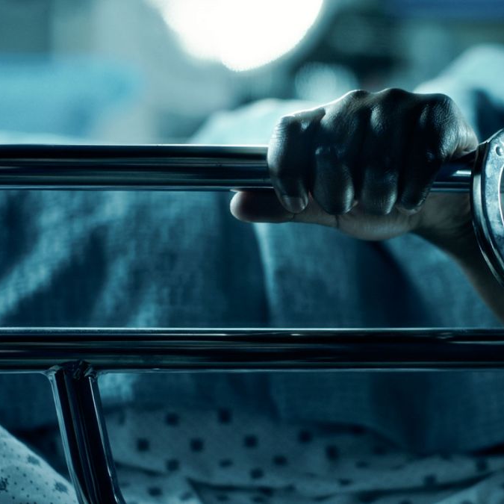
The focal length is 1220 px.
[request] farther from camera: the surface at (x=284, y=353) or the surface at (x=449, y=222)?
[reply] The surface at (x=449, y=222).
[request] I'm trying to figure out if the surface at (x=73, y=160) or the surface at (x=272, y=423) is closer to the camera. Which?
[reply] The surface at (x=73, y=160).
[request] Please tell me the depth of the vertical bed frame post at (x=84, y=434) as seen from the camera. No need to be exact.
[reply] 52 cm.
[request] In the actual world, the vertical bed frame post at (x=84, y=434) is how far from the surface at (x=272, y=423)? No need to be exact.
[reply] 23 cm.
